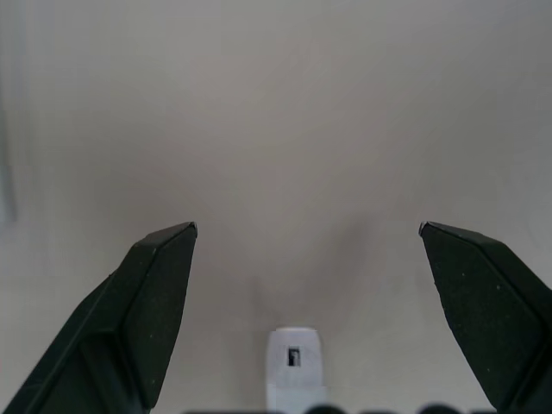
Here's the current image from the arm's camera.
Tell me how far into the scene the point at (316, 369) sits, measured from the camera. [cm]
13.7 centimeters
Tell me the distance between the camera and the point at (165, 294). [cm]
7.7 centimeters
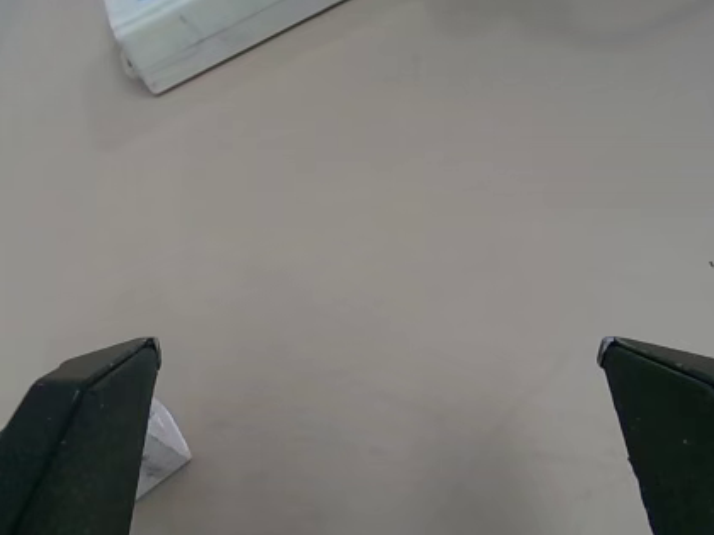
Tell me how far into the scene the point at (192, 26) sits, measured from the camera. [cm]
26.0 centimeters
Tell me the distance between the camera and the point at (245, 260). [cm]
22.1 centimeters
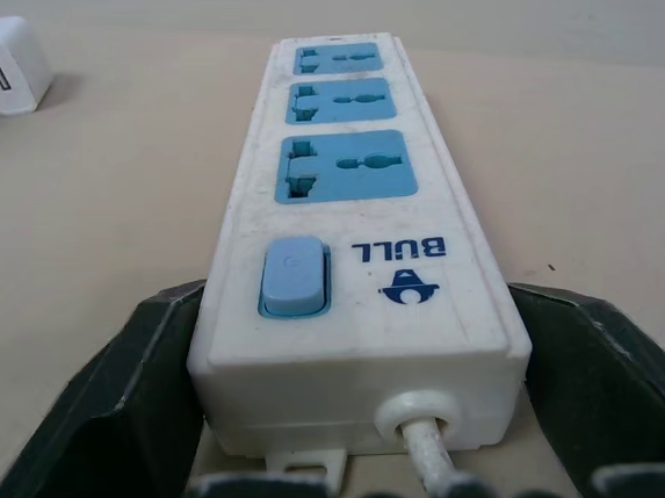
Tell me how far into the scene the point at (388, 425) sits, measured from the camera. [cm]
7.9 centimeters
Tell me the distance between the camera and the point at (287, 459). [cm]
8.6 centimeters
